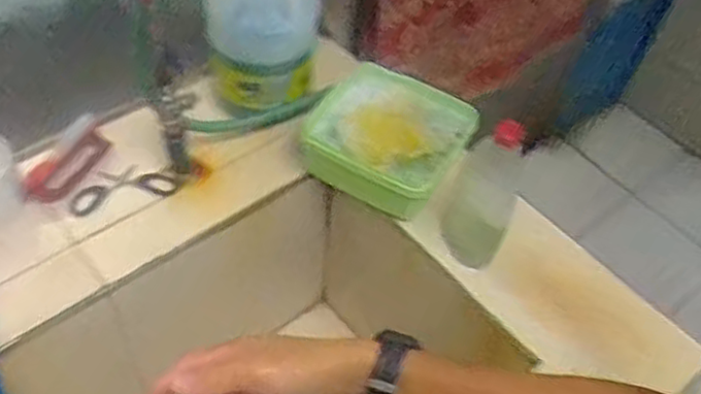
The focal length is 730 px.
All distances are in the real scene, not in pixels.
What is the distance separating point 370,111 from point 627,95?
4.450 ft

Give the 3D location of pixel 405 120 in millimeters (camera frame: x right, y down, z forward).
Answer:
(76, -106, 1005)

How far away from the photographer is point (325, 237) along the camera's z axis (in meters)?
1.113

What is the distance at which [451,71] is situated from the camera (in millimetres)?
1697

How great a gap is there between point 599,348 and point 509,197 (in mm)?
242

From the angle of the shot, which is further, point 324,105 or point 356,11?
point 356,11

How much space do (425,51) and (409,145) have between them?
2.040 feet

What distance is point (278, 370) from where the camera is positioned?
519 millimetres

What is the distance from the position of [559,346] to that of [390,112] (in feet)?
1.223

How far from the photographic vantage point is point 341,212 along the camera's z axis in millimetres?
1073

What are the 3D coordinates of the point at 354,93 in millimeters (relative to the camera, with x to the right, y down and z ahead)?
(5, -147, 1031)

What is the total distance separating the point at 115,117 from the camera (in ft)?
3.265

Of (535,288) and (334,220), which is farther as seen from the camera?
(334,220)

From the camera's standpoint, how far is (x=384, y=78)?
3.391 ft

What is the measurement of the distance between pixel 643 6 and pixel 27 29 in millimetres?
1396

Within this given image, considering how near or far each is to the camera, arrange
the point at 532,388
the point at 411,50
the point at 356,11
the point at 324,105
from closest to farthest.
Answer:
the point at 532,388 < the point at 324,105 < the point at 356,11 < the point at 411,50

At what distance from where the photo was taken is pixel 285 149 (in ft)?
3.348

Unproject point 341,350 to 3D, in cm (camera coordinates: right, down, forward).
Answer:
(-0.7, 11.3, 53.3)

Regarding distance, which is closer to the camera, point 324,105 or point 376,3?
point 324,105

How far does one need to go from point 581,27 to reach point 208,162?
3.555 ft

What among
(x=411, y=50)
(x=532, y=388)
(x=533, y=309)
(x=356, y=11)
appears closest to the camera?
(x=532, y=388)

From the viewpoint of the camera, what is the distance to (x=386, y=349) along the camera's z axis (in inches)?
21.46

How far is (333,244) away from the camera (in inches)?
44.42
